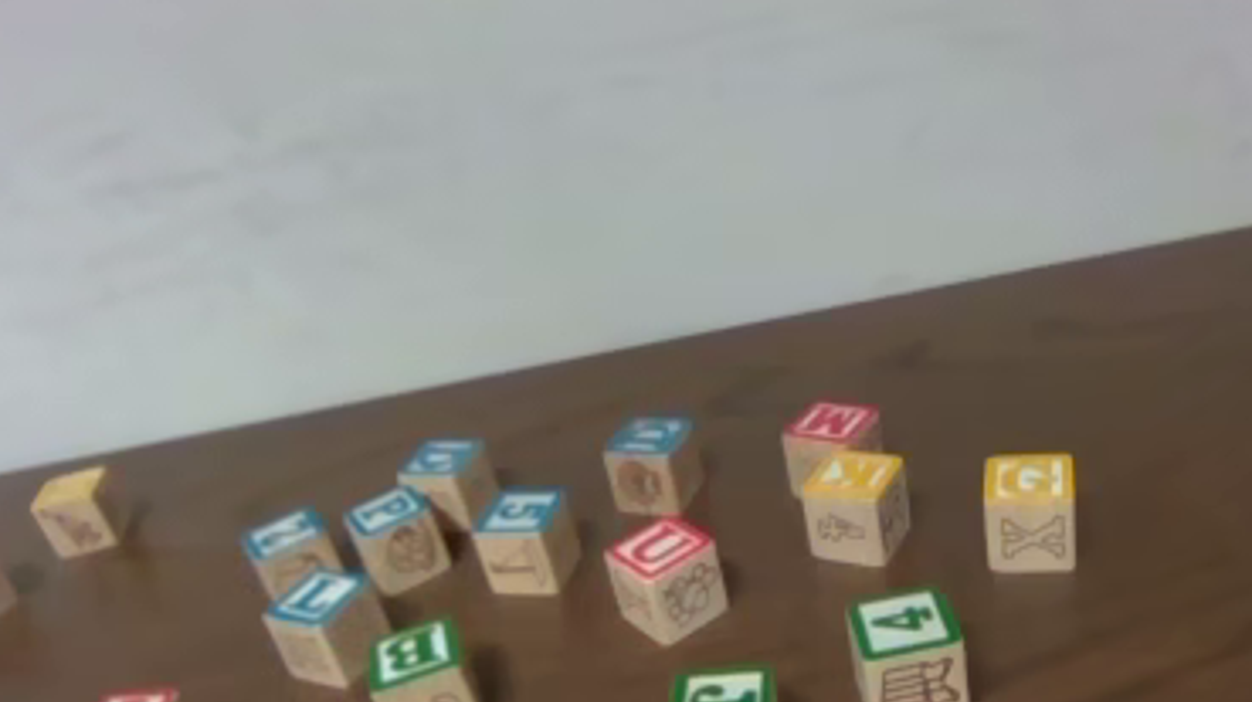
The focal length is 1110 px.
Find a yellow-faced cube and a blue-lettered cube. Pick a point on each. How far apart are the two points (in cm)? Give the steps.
Yellow-faced cube: at (853, 486), depth ≈ 40.1 cm
Blue-lettered cube: at (327, 618), depth ≈ 39.3 cm
Offset across the image ≈ 19.4 cm
Depth offset = 40.1 - 39.3 = 0.8 cm
Straight-line distance = sqrt(offset across the image^2 + depth offset^2) = sqrt(19.4^2 + 0.8^2) = 19.4 cm
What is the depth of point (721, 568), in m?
0.425
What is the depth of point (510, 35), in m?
0.543
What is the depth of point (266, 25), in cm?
53.5
